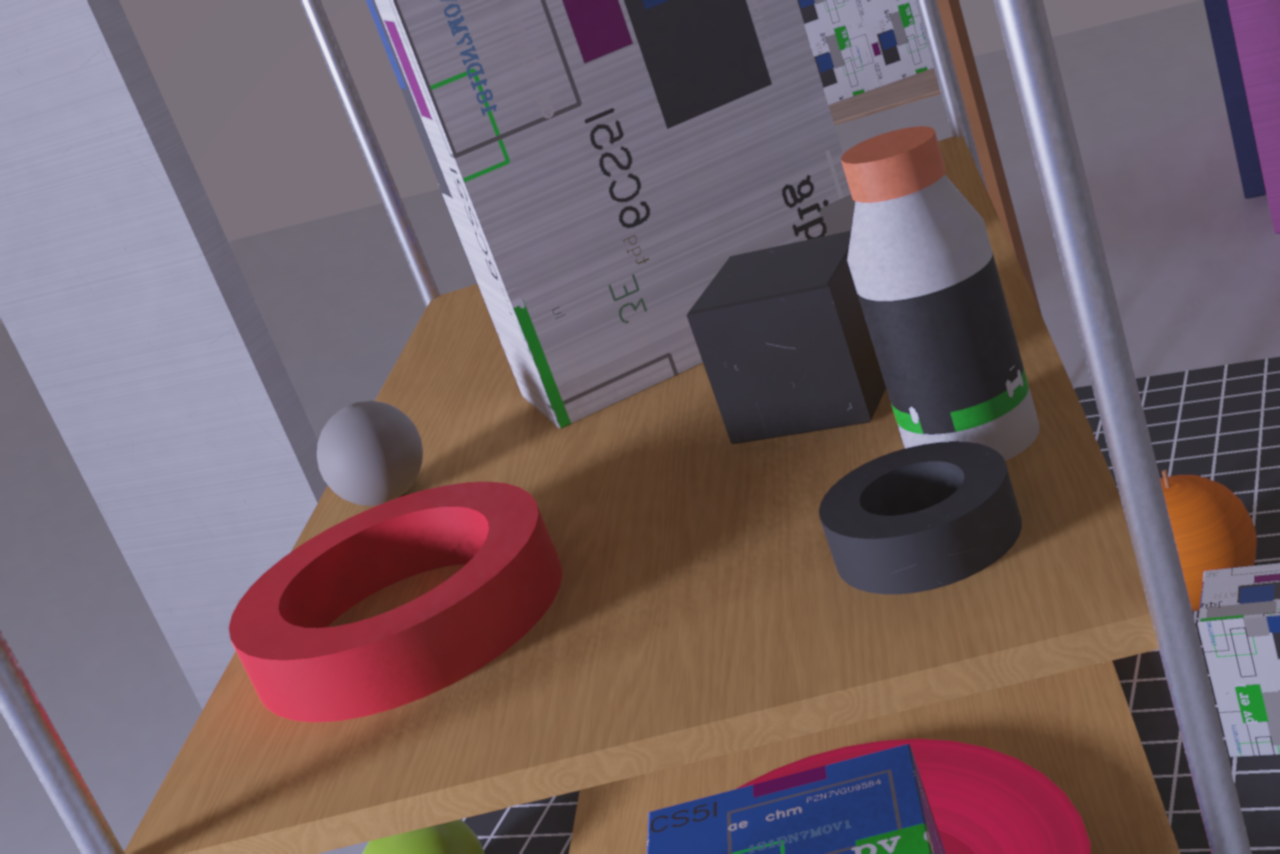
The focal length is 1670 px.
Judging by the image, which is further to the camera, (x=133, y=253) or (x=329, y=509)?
(x=133, y=253)

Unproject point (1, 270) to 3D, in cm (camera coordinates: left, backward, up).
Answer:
(83.1, -216.8, 20.4)

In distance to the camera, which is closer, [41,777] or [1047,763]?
[41,777]

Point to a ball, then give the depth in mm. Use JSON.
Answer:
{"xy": [369, 453], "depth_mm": 659}

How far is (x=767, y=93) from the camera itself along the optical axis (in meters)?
0.69

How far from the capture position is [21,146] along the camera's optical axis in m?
2.06

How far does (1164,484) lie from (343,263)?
4617 mm

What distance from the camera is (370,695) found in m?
0.52

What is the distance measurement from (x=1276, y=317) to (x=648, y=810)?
2.11 metres

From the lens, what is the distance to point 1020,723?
0.88 meters

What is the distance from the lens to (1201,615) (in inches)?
31.34

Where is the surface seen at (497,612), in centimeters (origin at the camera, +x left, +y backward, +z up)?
(4.5, -52.9, -5.9)

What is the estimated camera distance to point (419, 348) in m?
0.87

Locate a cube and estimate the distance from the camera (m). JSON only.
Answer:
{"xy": [787, 341], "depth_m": 0.591}

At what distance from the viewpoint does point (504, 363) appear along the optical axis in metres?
0.80

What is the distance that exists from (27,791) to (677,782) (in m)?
2.05

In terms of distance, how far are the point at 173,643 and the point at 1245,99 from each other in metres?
2.17

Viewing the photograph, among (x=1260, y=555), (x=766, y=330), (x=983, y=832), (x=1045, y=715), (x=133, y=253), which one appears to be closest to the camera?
(x=766, y=330)

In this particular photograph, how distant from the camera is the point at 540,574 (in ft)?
1.79
